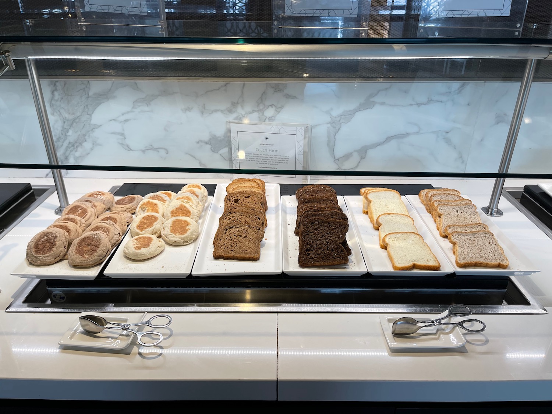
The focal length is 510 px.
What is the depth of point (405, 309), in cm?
102.5
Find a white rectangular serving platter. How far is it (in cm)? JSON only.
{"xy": [502, 239], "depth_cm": 116.0}
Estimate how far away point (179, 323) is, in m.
1.005
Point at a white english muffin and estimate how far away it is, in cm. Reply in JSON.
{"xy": [143, 247], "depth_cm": 109.1}
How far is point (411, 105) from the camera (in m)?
0.933
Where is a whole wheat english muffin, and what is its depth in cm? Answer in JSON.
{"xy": [89, 249], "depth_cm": 107.5}
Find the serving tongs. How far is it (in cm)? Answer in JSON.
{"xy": [452, 311], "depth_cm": 98.4}
